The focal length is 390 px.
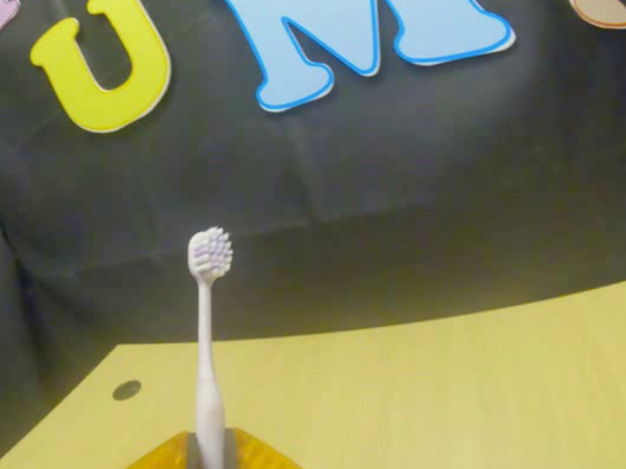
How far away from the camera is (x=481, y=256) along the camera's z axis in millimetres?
484

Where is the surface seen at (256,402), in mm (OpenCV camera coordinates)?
(-62, 242, 439)

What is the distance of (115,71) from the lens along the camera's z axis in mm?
518

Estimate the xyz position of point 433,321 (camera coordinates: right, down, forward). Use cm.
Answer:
(18.2, 13.6, 52.6)

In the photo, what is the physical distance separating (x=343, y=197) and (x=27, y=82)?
0.657 m

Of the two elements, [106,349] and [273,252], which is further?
[106,349]

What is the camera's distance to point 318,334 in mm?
579

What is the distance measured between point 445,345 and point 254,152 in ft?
1.288

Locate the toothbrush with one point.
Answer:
(208, 342)

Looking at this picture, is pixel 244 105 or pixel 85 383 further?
pixel 85 383

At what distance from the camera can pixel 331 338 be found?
22.04 inches

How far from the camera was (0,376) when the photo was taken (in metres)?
0.635

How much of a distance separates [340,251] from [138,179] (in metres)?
0.354

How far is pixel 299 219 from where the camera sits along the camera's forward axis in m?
0.538

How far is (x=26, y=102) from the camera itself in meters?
0.563

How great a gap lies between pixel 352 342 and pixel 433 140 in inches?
13.05

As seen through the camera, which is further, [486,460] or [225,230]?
[225,230]

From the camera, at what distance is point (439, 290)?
0.520 metres
